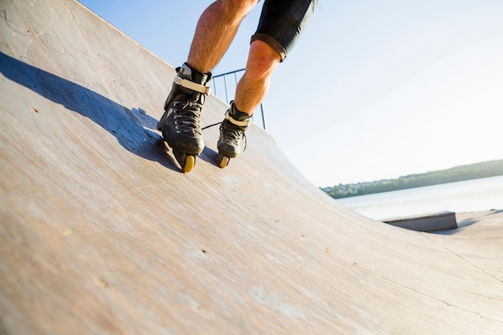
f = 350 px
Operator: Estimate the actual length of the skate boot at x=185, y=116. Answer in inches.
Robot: approximately 13.3 inches
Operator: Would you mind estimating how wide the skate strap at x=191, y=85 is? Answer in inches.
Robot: approximately 1.0 inches
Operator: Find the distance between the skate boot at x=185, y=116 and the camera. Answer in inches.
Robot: approximately 44.0 inches
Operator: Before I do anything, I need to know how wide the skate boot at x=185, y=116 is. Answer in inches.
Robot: approximately 4.7 inches
